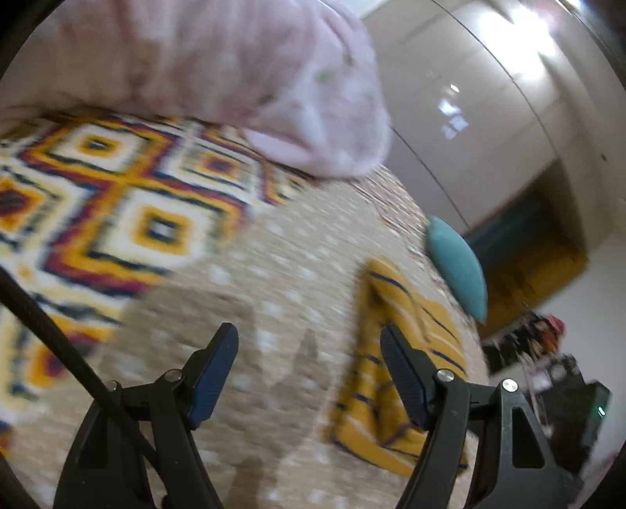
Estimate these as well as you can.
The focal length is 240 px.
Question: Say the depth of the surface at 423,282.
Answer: Roughly 545 millimeters.

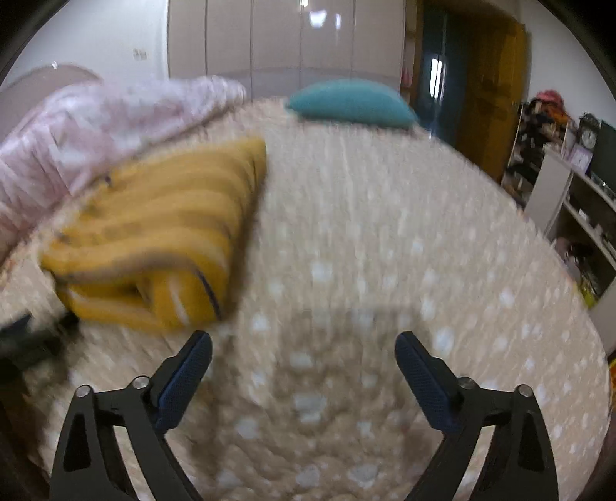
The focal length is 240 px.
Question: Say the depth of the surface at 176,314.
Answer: Roughly 111 millimeters.

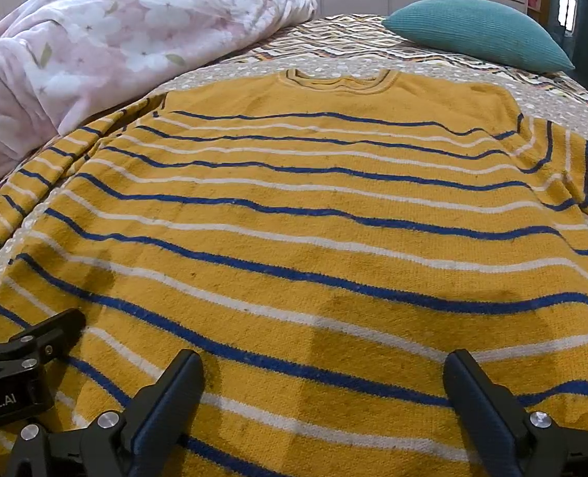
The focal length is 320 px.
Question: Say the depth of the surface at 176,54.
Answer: Roughly 501 millimeters.

